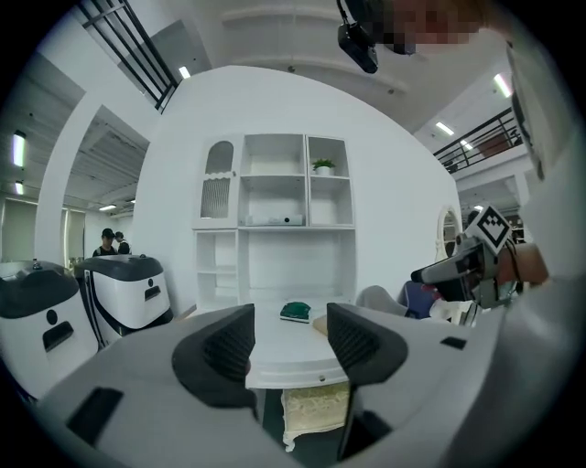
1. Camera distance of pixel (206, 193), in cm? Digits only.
75.5
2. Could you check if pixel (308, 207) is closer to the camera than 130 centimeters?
Yes
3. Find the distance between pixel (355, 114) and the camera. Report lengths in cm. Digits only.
110.8
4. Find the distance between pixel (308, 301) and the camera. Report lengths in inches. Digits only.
37.0
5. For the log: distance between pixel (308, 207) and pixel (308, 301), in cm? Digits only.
66.0
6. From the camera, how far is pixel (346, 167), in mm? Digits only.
835
